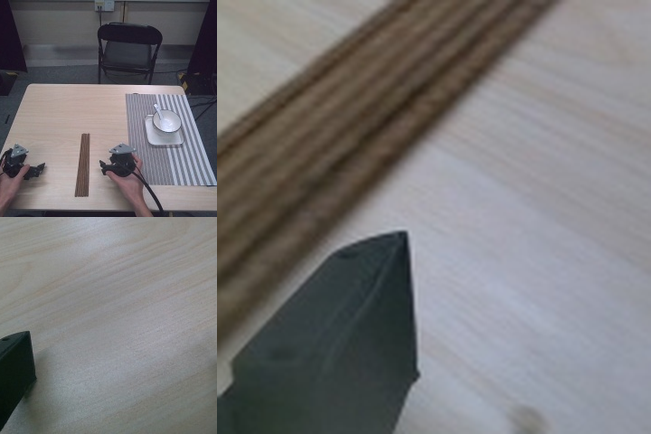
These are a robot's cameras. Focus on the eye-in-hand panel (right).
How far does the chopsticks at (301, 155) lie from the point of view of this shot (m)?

0.166

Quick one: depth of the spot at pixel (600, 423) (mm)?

118

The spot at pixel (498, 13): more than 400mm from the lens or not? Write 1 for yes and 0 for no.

0

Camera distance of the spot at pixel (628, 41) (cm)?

17.0

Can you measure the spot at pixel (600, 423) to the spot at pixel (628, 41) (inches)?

3.9

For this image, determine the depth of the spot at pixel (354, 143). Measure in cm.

16.6

